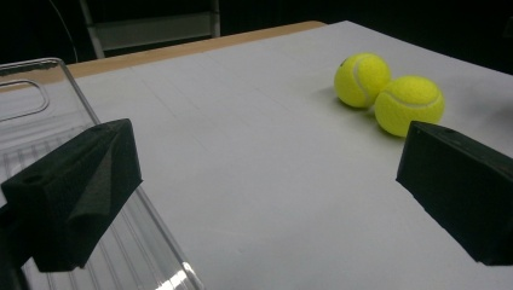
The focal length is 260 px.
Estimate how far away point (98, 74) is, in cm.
36.7
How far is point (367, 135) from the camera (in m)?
0.297
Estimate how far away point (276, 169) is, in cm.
24.7
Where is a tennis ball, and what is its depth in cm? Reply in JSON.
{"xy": [362, 75], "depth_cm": 29.9}
